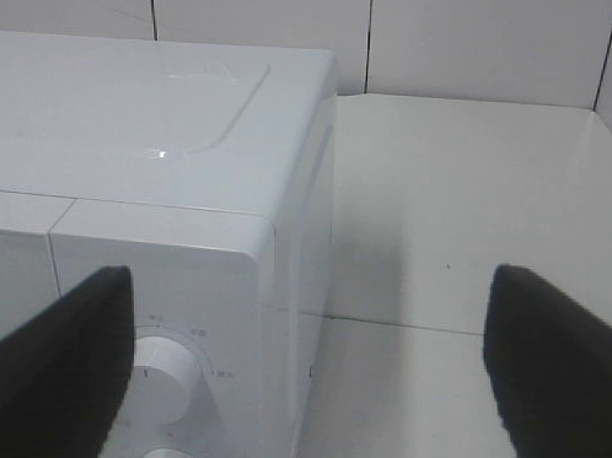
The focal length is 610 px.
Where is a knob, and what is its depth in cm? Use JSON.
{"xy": [167, 371], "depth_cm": 27.2}
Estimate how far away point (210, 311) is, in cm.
27.4
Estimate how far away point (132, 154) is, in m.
0.34
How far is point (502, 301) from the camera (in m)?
0.11
